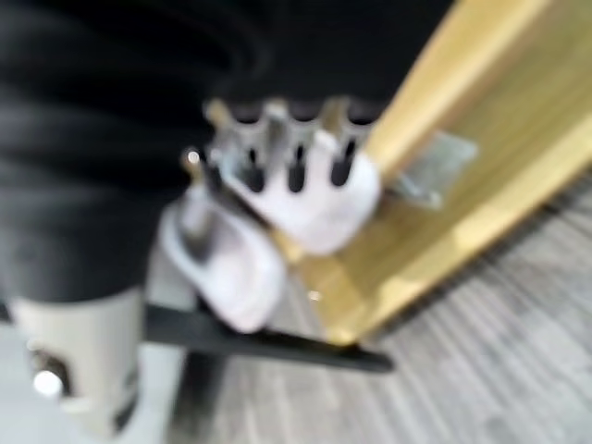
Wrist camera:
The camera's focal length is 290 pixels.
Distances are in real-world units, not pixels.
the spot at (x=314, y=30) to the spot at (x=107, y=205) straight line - 5.8 cm.
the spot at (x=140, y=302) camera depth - 9.6 cm.
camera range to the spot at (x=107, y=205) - 6.4 cm.
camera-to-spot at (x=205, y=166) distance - 21.9 cm.
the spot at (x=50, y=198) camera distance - 6.0 cm.
